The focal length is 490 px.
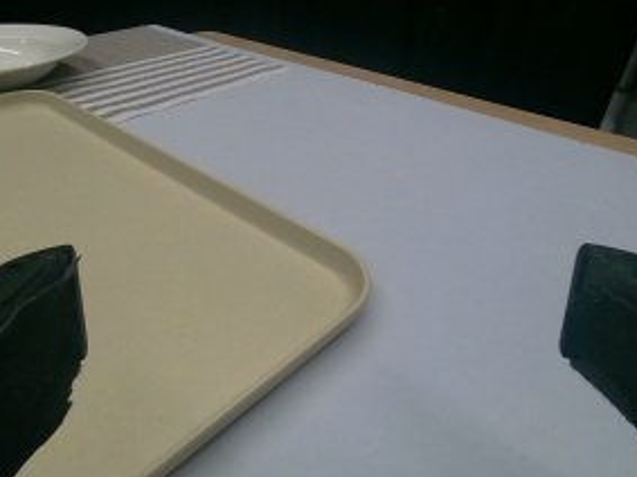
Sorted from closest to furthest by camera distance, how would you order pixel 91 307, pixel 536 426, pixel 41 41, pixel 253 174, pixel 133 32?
1. pixel 536 426
2. pixel 91 307
3. pixel 253 174
4. pixel 41 41
5. pixel 133 32

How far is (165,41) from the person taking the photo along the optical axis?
61.2cm

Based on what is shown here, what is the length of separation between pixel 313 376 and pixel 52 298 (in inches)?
5.53

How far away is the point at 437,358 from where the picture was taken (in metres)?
0.21

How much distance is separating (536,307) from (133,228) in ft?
0.70

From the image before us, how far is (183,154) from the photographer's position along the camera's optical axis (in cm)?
35.4

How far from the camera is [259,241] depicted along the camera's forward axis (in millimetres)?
267

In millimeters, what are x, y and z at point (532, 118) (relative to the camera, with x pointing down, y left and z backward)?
(-112, -197, -466)

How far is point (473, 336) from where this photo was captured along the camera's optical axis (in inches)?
8.91

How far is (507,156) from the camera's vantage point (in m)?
0.39

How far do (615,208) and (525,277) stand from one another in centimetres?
11.7

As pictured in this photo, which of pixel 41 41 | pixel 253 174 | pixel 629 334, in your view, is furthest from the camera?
pixel 41 41

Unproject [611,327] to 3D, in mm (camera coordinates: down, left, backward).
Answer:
(14, -47, -83)

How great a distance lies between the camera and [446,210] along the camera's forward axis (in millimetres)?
316

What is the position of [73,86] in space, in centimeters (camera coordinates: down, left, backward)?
(-14.9, 24.0, -45.5)

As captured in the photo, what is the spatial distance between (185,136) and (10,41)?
29.8 cm

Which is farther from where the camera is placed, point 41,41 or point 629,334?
point 41,41

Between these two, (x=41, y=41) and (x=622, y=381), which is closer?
(x=622, y=381)

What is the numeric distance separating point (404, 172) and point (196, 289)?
0.607ft

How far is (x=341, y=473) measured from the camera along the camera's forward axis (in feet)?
0.55

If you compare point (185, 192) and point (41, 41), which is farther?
point (41, 41)

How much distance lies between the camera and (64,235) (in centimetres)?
25.9

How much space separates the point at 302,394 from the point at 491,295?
11.4 centimetres
